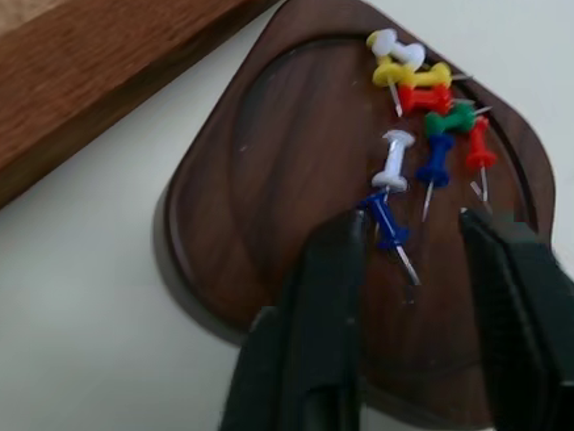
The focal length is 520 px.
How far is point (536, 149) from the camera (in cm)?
16.5
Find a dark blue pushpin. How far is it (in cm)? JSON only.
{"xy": [432, 174], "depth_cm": 13.2}
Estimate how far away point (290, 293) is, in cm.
7.7
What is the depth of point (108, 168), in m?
0.098
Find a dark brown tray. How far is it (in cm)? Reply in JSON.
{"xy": [285, 154], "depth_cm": 11.5}
